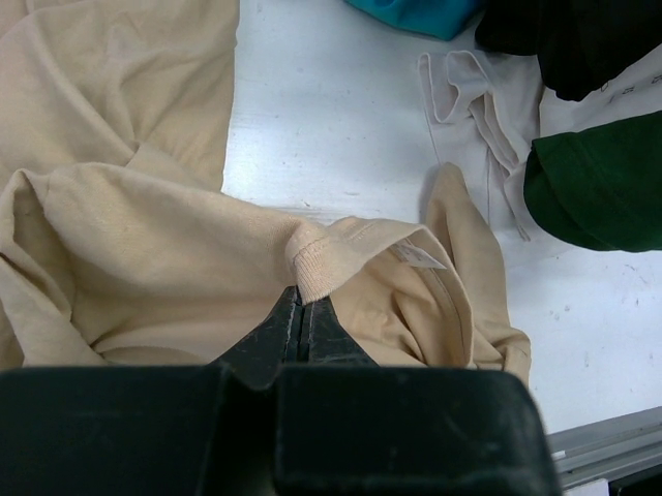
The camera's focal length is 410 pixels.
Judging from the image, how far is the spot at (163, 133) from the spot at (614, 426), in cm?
Best guess: 46.3 cm.
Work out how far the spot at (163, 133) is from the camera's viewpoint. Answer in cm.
25.0 cm, roughly.
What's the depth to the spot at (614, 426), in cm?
Somewhere near 38.1 cm.
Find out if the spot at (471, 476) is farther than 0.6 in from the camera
Yes
